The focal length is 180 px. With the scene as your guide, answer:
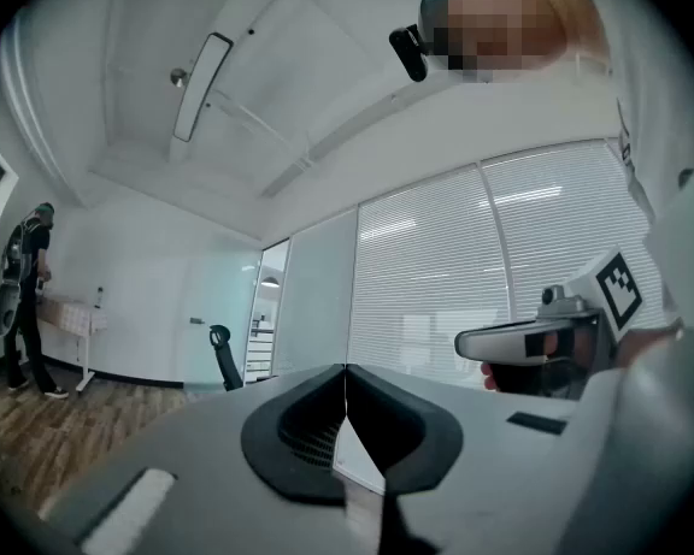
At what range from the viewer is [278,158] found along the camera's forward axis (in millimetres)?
2347

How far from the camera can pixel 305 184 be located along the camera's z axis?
252.0 cm

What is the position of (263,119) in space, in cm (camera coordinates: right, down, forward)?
(-100.6, -194.6, 167.4)

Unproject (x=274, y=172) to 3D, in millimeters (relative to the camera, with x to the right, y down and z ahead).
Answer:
(-1172, -1711, 2580)

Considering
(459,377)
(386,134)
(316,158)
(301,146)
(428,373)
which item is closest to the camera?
(459,377)

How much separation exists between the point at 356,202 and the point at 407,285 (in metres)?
1.00

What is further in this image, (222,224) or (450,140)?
(222,224)

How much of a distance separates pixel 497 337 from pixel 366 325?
4.104ft

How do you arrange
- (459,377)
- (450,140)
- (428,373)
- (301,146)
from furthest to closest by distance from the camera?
1. (301,146)
2. (450,140)
3. (428,373)
4. (459,377)

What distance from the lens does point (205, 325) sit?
217.7 centimetres

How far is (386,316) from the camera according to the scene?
1261 mm

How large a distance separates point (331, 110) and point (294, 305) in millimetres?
2308

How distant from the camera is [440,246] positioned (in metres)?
1.13

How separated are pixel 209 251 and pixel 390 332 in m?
2.74

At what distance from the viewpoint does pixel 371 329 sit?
1303mm

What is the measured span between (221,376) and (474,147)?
4000mm

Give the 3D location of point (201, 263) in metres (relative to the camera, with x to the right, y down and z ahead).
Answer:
(-2.130, -0.210, 2.226)

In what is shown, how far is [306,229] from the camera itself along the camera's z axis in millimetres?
2210

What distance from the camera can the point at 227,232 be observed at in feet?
8.39

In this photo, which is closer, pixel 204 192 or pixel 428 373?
pixel 428 373

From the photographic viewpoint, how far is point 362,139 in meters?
1.94

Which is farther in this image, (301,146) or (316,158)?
(316,158)

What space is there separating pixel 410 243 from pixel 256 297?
2.59 m
